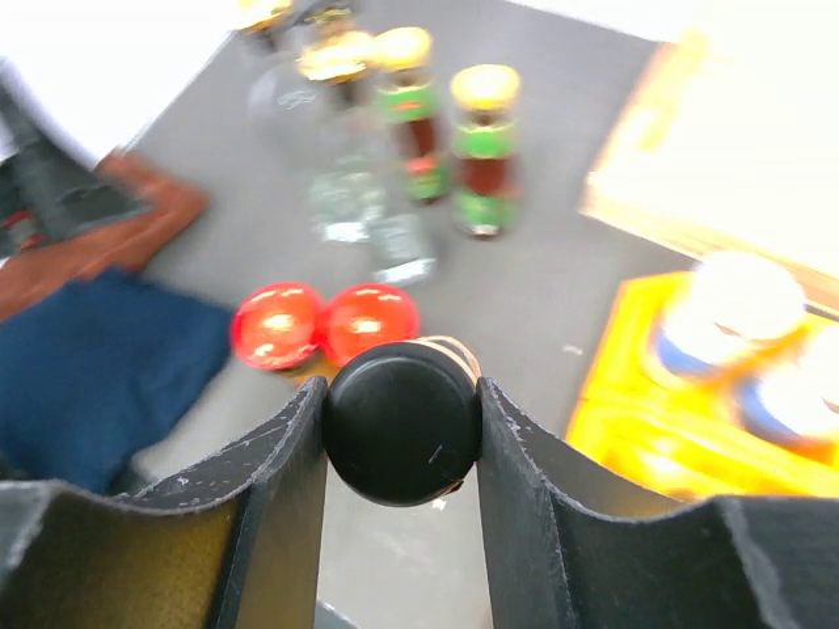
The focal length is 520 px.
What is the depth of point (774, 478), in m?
0.36
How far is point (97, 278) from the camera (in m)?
0.53
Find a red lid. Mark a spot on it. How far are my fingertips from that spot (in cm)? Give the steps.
Where the fingertips would meet: at (406, 388), depth ≈ 14.9 cm
Red lid: at (275, 330), depth ≈ 37.6 cm
Ahead = object depth - fingertip depth = 37.6 - 14.9 = 22.7 cm
Right of the fingertips ≈ -10.1 cm
Down from the fingertips ≈ -1.1 cm
Distance = √(ahead² + right² + down²) = √(22.7² + (-10.1)² + (-1.1)²) = 24.9 cm
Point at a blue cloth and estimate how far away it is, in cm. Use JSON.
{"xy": [106, 361], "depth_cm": 47.6}
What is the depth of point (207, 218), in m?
0.59
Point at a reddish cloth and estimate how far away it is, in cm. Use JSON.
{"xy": [126, 243], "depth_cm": 55.4}
